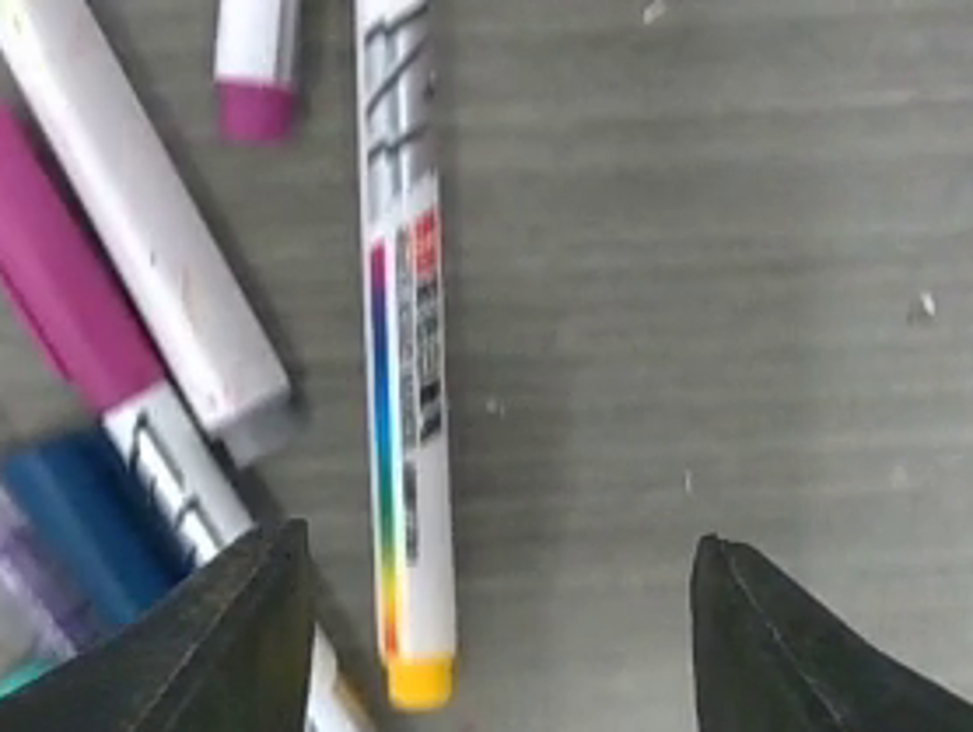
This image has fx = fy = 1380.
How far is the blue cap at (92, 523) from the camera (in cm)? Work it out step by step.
Real size ~ 1.4 cm
Edge pixels: (46, 552), (135, 497)
Size in the image = sqrt((135 - 46)**2 + (552 - 497)**2) = 105 px
Distance = focal length * real size / size in the image = 1380 * 1.4 / 105 = 18.4 cm
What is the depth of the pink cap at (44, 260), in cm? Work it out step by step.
Real size ~ 1.3 cm
Edge pixels: (4, 285), (88, 235)
Size in the image = sqrt((88 - 4)**2 + (285 - 235)**2) = 98 px
Distance = focal length * real size / size in the image = 1380 * 1.3 / 98 = 18.3 cm
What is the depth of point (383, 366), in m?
0.181
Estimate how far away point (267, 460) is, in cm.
19.2
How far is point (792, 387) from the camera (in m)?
0.189
